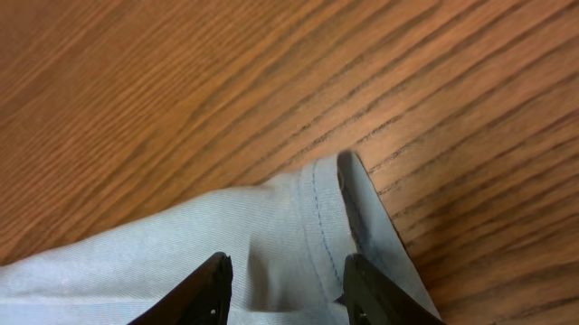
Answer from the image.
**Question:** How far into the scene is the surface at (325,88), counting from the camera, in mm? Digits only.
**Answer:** 125

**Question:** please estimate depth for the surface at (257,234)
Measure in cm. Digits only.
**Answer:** 12.5

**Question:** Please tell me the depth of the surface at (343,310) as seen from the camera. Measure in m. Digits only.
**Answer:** 0.109

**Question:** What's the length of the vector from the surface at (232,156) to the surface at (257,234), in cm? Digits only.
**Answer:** 3.8

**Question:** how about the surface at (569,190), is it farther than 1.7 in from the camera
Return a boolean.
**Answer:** True

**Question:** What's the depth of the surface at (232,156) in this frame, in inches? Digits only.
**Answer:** 5.4

